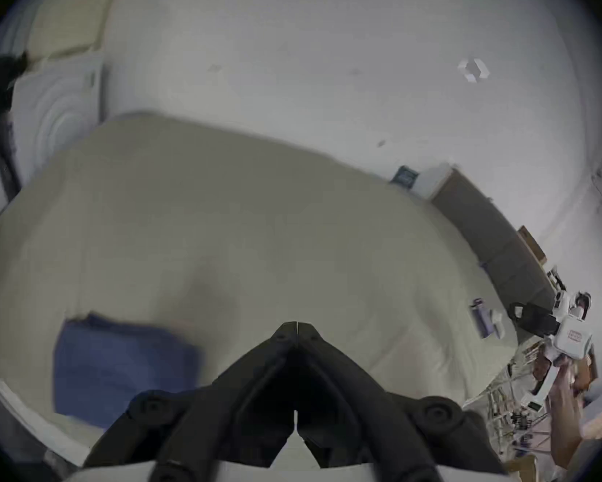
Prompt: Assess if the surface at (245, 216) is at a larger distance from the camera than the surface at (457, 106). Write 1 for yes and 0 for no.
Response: 0

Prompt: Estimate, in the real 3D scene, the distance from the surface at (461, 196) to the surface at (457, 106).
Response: roughly 579mm

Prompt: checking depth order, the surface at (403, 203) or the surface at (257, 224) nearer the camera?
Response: the surface at (257, 224)

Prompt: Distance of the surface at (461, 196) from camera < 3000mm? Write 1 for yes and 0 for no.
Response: 1

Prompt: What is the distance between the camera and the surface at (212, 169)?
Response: roughly 577mm

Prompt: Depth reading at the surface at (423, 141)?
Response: roughly 1046mm

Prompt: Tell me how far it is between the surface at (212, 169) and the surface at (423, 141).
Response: roughly 1203mm

